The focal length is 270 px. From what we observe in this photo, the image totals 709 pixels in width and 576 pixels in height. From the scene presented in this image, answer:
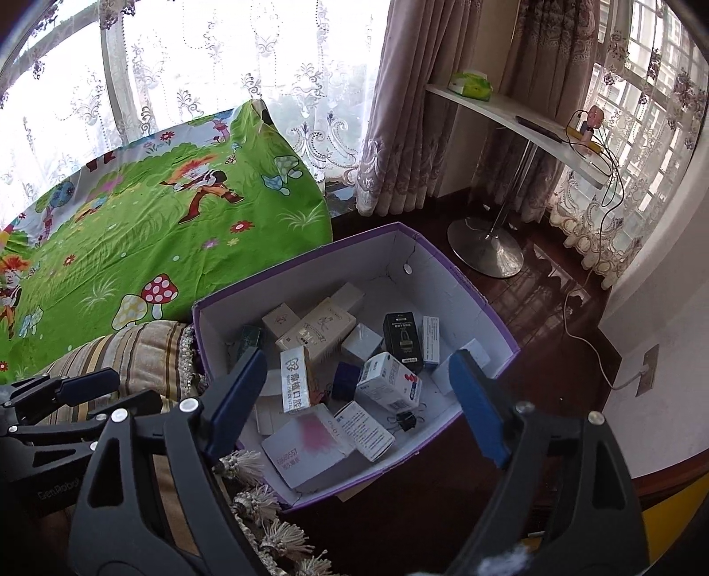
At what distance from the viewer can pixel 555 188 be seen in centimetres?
117.9

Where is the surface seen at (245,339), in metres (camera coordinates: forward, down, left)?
(0.334, 0.085, 0.151)

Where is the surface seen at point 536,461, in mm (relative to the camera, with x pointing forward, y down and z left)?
(47, 48, -46)

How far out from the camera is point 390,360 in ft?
1.008

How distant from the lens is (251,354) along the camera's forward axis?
103 millimetres

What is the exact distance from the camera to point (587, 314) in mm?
1080

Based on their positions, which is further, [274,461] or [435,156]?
[435,156]

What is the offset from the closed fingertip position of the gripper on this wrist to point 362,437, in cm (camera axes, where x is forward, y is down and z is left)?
(13.5, 14.2, -0.3)

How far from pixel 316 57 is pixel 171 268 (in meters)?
0.807

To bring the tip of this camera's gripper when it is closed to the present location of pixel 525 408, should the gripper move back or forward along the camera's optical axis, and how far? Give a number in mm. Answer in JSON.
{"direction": "back", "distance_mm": 61}

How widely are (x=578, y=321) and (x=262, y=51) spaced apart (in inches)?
69.68

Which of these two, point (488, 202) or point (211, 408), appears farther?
point (488, 202)

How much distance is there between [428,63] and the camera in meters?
0.699

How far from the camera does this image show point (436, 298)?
1.248ft

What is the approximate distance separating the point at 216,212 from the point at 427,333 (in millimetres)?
373

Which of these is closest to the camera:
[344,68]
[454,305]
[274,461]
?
[274,461]

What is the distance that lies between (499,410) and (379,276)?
1.270 feet

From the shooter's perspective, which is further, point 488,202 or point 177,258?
point 488,202

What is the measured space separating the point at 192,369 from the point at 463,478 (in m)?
0.857

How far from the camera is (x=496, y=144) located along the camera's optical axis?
1260 millimetres

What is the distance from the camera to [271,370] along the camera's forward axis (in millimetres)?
319

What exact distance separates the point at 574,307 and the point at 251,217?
153.3 cm

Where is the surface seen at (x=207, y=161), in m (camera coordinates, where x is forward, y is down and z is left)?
(0.508, -0.257, 0.340)

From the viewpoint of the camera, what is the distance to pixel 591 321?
1048 mm

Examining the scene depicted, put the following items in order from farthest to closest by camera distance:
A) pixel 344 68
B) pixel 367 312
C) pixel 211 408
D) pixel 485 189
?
pixel 485 189 > pixel 344 68 > pixel 367 312 > pixel 211 408

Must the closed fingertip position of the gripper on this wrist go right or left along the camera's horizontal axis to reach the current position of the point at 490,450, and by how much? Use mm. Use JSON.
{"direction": "right", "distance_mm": 40}

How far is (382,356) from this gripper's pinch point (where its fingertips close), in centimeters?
19.5
